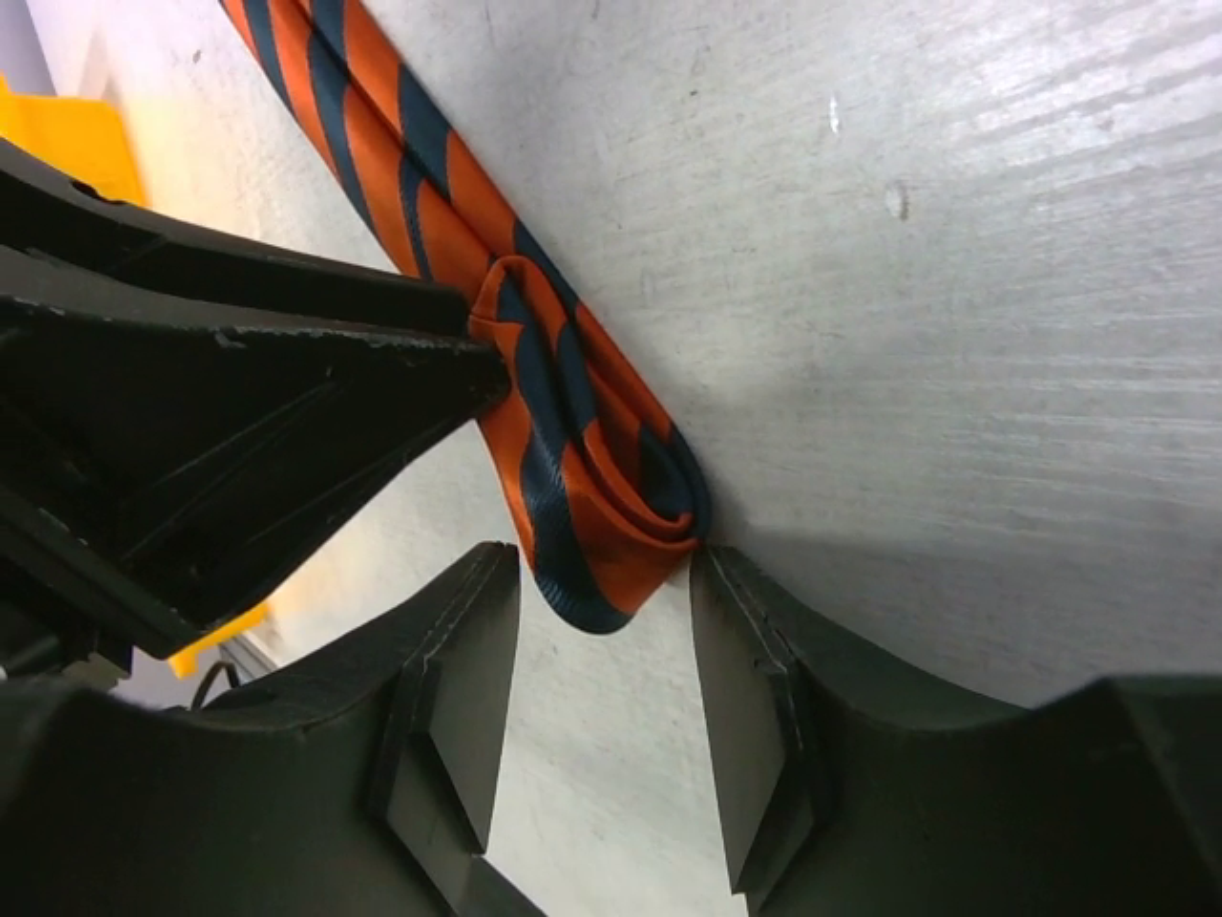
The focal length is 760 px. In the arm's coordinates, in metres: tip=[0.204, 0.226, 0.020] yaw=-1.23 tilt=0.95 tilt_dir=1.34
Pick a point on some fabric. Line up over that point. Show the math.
Fabric: at (600, 476)
Spot straight below the gripper: (592, 550)
Offset right in the image: about 0.003 m
Offset up in the image: about 0.016 m
Image right, in the arm's axes = (cos(yaw), sin(yaw)) = (cos(-1.23), sin(-1.23)) = (0.334, -0.942)
Image up, in the arm's axes = (-sin(yaw), cos(yaw)) = (0.942, 0.334)
Move = offset right * image right + offset up * image up = 0.003 * (0.334, -0.942) + 0.016 * (0.942, 0.334) = (0.016, 0.003) m
Target = tip + move = (0.204, 0.226) + (0.016, 0.003) = (0.220, 0.229) m
Length of the move = sqrt(0.016^2 + 0.003^2) = 0.016 m
Lined up already (within 0.02 m)? 0.016 < 0.02, so yes
